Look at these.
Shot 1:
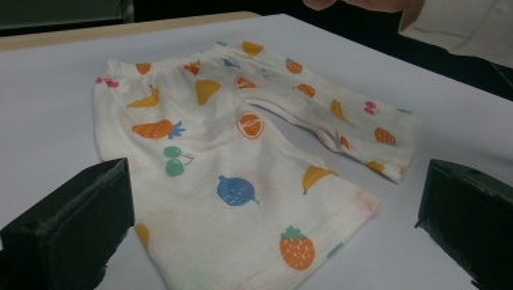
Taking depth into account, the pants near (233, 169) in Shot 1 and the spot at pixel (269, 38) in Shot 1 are 34.4 centimetres apart.
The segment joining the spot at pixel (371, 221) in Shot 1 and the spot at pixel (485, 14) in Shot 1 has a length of 18.1 centimetres.
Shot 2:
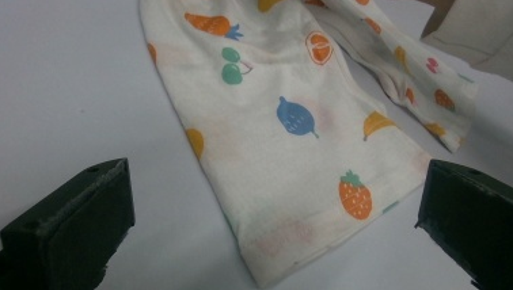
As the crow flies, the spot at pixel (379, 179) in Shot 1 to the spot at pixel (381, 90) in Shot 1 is 20.7 centimetres.
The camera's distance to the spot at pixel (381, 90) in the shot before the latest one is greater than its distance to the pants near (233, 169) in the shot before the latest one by 19.4 centimetres.
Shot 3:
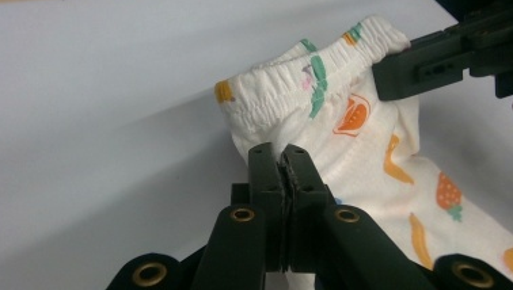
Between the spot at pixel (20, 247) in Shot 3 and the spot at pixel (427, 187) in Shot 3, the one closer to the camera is the spot at pixel (20, 247) in Shot 3.
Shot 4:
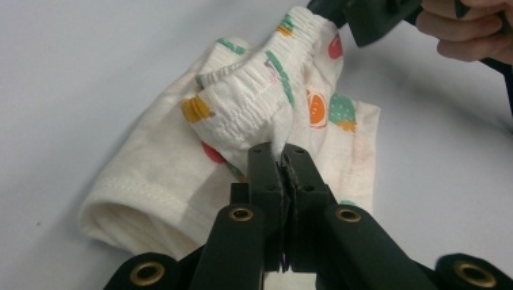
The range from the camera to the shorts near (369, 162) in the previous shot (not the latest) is 15.5 centimetres.
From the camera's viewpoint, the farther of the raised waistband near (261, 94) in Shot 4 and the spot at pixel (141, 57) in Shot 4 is the spot at pixel (141, 57) in Shot 4.
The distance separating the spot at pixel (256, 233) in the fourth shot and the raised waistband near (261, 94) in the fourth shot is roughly 5.4 centimetres.
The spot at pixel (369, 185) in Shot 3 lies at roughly 15.5 centimetres from the camera.
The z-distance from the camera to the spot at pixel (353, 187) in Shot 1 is 23.5 centimetres.
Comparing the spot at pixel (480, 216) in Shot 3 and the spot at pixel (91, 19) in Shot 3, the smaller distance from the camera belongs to the spot at pixel (91, 19) in Shot 3.
